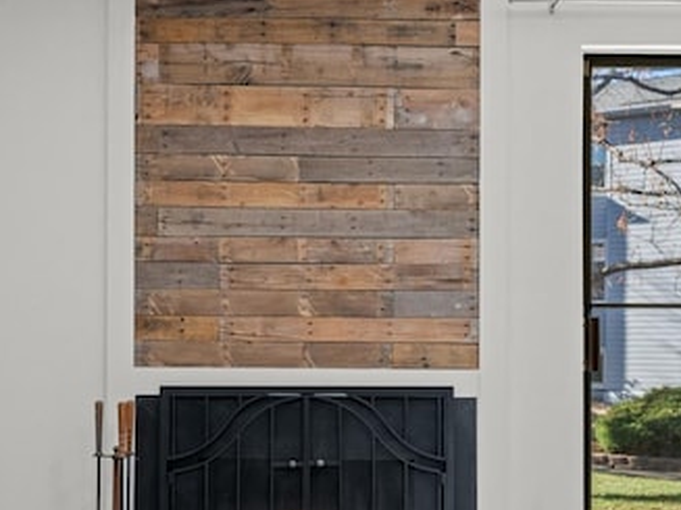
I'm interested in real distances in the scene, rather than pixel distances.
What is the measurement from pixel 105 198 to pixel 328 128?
2.63ft

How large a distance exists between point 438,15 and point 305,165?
69 cm

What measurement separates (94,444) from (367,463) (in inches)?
37.1

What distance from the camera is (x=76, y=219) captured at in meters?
4.23

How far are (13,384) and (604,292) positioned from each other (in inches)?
82.0

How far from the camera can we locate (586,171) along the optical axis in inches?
172

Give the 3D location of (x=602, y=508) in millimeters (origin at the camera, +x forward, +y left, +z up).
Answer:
(4317, -928, -898)

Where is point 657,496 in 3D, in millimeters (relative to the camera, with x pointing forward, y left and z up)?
(4309, -1117, -852)

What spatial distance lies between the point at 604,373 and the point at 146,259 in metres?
1.65

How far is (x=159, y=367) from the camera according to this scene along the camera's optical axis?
4172 millimetres

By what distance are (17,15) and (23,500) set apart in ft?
5.48

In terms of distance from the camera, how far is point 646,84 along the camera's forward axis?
442 cm

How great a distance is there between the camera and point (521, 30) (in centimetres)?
429

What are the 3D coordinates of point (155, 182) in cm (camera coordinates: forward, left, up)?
(422, 63, 25)

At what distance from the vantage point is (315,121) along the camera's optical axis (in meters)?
4.24

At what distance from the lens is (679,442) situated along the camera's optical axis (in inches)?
170

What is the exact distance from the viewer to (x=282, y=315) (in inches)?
165

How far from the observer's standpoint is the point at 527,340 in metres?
4.23
